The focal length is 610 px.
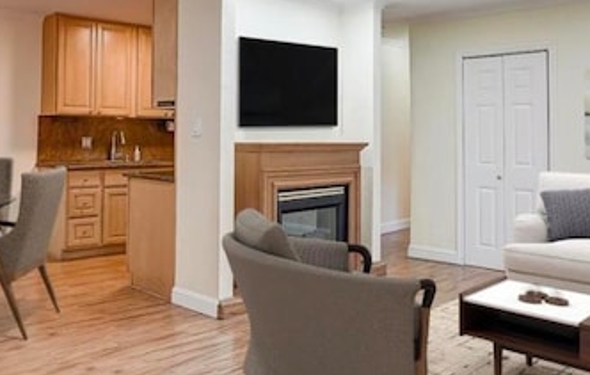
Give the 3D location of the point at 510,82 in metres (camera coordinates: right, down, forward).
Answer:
(1.96, -0.98, 5.81)

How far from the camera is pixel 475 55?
599cm

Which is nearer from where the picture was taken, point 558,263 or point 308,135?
point 558,263

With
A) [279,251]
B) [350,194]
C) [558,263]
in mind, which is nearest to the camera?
[279,251]

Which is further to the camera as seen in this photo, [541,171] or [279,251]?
[541,171]

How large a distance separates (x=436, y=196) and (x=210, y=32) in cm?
323

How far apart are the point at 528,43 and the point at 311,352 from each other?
422 cm

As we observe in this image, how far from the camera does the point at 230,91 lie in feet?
13.4

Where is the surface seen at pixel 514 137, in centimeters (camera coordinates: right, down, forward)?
(197, -47, 581)

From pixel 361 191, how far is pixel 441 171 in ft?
4.42

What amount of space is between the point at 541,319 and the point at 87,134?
15.7 feet

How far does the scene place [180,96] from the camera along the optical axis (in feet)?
14.1

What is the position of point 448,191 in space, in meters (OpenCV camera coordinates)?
(1.49, 0.02, 6.26)

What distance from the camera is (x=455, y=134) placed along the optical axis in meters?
6.16

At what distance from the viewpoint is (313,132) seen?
5246 millimetres

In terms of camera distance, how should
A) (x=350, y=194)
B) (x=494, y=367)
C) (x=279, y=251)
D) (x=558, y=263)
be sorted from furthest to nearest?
(x=350, y=194) > (x=558, y=263) > (x=494, y=367) > (x=279, y=251)

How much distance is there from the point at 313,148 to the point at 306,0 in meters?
1.39

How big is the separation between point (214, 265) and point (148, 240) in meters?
0.81

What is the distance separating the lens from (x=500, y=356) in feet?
10.6

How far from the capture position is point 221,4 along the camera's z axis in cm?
398

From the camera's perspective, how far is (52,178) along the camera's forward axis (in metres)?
3.68

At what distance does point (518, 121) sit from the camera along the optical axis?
19.0ft

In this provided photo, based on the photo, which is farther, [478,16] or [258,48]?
[478,16]
